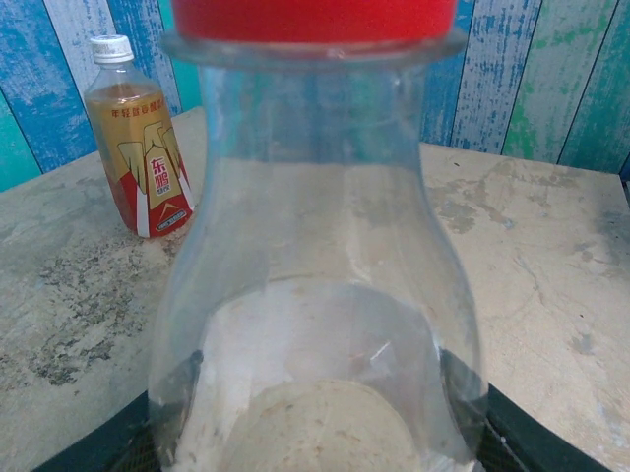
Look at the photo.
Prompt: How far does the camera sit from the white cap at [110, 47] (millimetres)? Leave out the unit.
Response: 311

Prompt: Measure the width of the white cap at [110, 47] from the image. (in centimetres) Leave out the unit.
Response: 2.0

